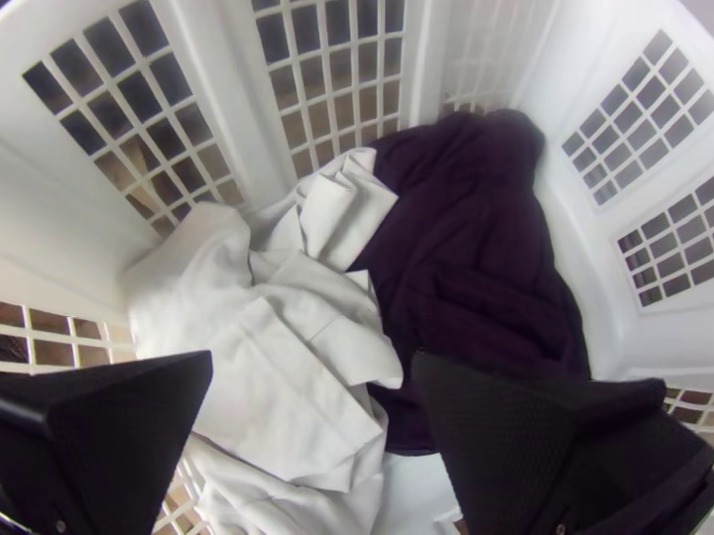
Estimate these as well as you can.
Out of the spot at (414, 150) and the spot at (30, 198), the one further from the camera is the spot at (414, 150).
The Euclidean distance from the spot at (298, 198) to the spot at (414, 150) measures 105 mm.
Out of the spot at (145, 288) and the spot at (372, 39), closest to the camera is the spot at (372, 39).
